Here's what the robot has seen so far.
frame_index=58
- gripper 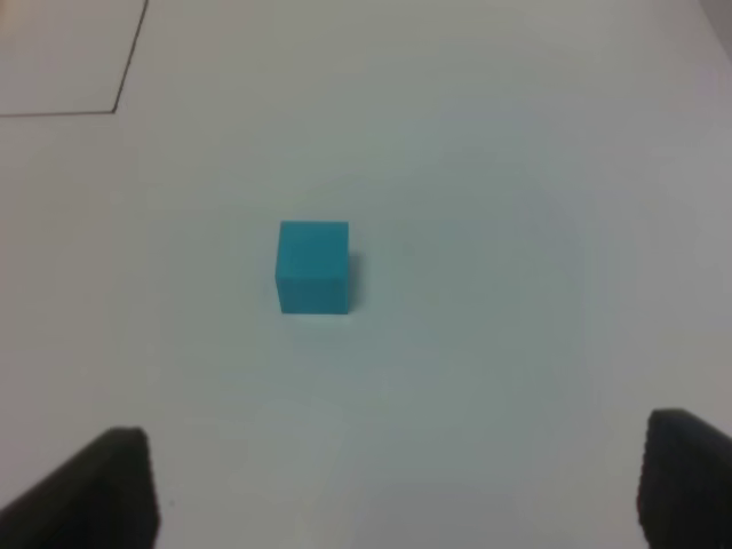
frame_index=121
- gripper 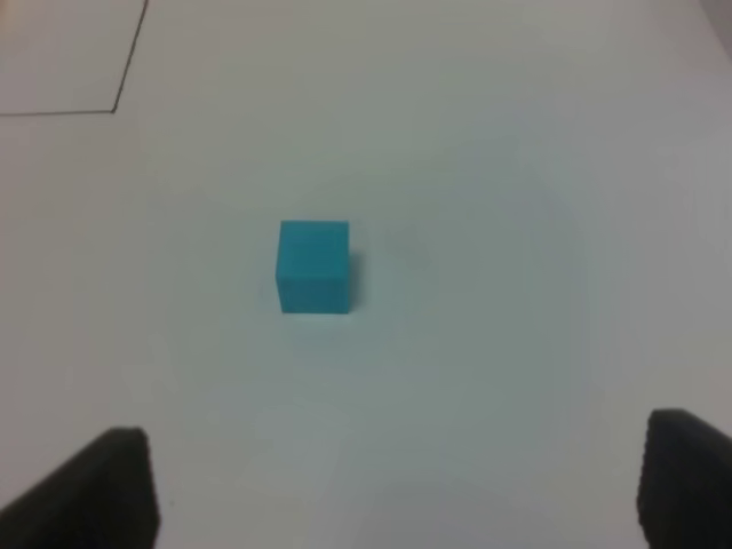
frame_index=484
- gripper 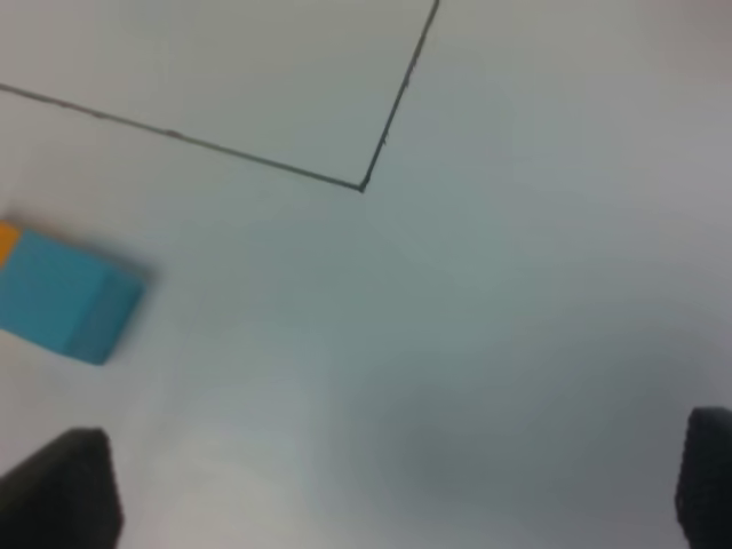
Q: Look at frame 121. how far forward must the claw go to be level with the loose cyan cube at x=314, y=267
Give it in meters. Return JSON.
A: {"result_m": 0.234}
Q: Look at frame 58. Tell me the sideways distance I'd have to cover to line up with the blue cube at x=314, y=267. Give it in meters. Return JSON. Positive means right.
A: {"right_m": -0.029}
